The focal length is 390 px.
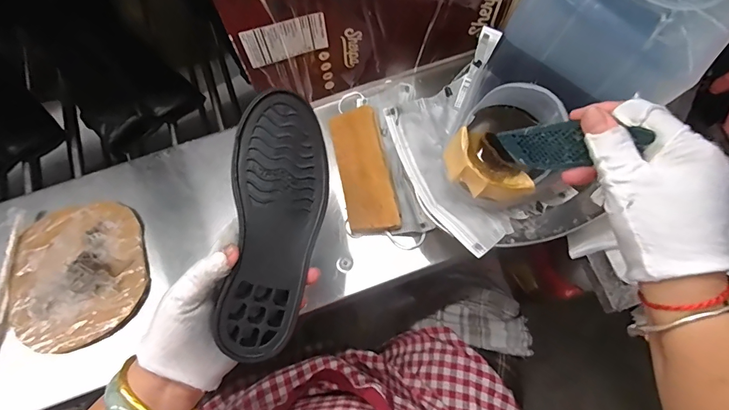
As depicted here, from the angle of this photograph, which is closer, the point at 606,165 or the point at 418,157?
the point at 606,165

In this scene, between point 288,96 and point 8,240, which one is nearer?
point 288,96

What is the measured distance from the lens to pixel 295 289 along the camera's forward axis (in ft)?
1.010

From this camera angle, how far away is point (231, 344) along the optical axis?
0.283 m

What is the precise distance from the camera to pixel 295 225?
0.319 m

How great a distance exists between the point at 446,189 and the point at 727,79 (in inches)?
9.92

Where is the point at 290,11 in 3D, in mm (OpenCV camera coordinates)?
(-65, -171, 349)

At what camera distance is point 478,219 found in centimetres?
37.8

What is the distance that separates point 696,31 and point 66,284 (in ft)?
1.916

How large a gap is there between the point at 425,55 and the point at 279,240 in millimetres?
297

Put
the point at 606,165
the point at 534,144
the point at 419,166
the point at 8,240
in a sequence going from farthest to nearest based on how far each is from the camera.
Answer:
the point at 8,240, the point at 419,166, the point at 534,144, the point at 606,165

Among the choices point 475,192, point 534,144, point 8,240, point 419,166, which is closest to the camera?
point 534,144

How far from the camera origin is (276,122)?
0.318 metres

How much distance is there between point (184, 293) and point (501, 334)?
15.58 inches

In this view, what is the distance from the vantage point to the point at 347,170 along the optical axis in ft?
1.452

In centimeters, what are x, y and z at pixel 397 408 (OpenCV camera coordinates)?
(3.7, 22.8, 44.2)

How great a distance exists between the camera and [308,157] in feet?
1.076

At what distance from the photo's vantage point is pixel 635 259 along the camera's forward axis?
0.227 m

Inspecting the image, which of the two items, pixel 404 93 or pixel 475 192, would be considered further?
pixel 404 93

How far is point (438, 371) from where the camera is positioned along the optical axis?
0.487m

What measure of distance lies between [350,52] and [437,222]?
0.204 meters

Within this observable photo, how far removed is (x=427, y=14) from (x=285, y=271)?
298 millimetres

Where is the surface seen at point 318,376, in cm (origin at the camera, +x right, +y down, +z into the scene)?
(-5.2, 19.2, 44.0)
